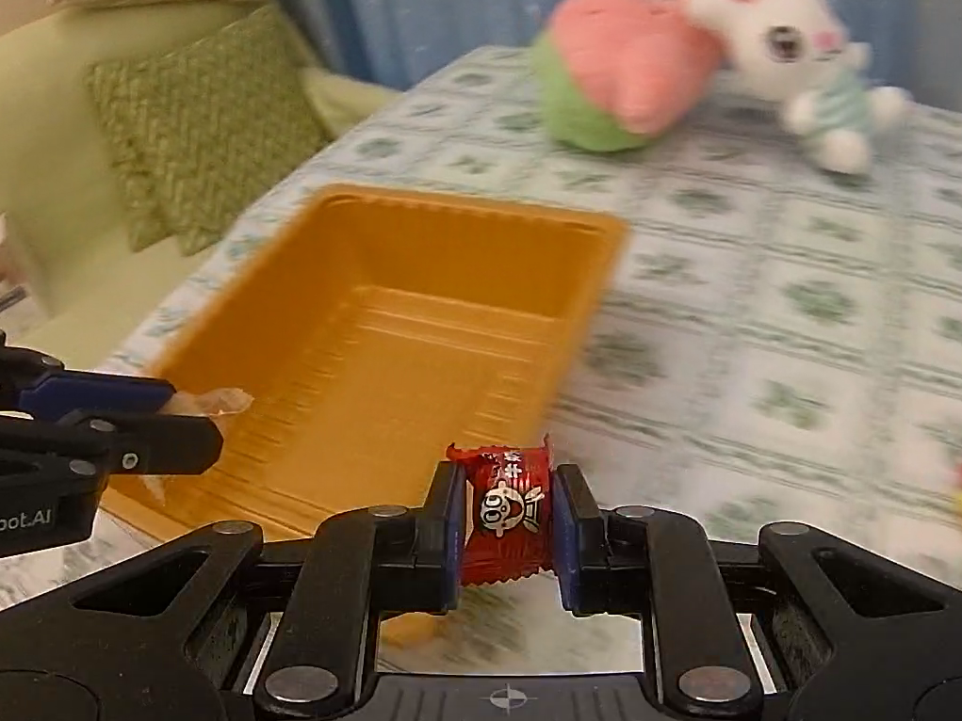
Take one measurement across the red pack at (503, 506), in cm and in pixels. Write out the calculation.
Physical size ≈ 2.5 cm
Endpoints: (497, 447), (512, 579)
Apparent size = √((512 − 497)² + (579 − 447)²) = 133 px
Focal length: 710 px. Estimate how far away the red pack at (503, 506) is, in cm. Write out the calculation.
Depth = focal length × physical size ÷ apparent size = 710 × 2.5 ÷ 133 = 13.3 cm
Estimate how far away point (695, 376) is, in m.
0.387
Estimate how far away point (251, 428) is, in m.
0.395
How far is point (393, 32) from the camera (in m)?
1.328
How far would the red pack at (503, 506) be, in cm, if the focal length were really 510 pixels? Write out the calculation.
Depth = focal length × physical size ÷ apparent size = 510 × 2.5 ÷ 133 = 9.6 cm
